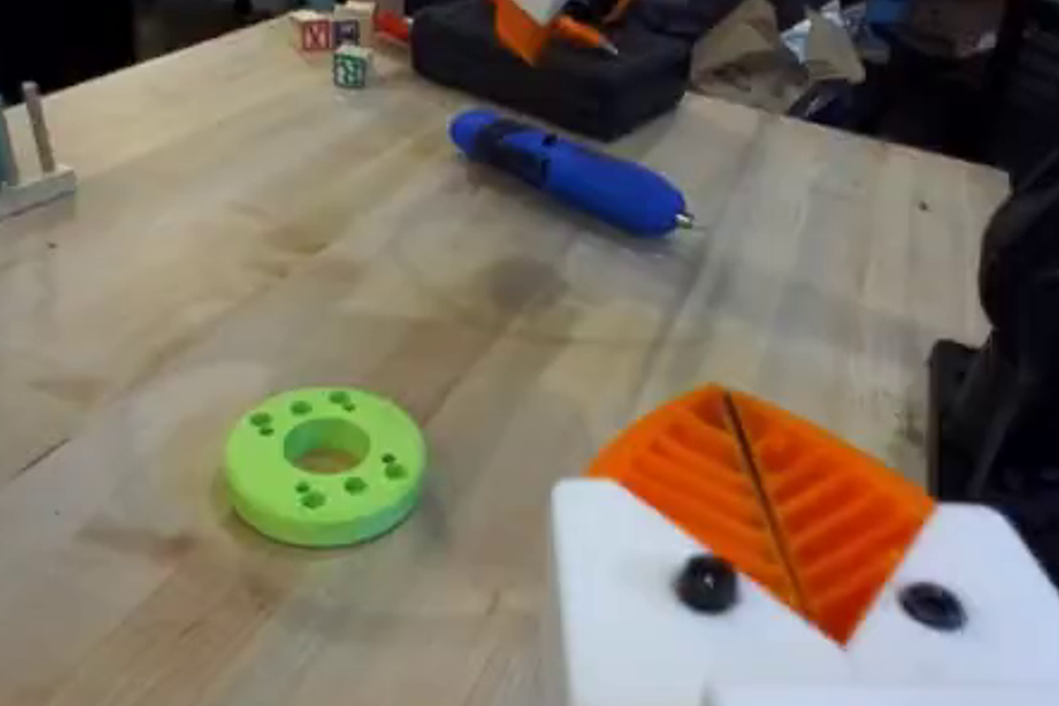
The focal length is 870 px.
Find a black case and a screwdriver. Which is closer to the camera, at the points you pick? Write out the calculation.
Black case: at (595, 91), depth ≈ 75.7 cm
Screwdriver: at (604, 184), depth ≈ 62.3 cm
Depths: 62.3 < 75.7
Closer to the camera: screwdriver
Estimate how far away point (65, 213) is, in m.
0.561
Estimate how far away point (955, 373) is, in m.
0.511
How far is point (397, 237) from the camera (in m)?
0.590
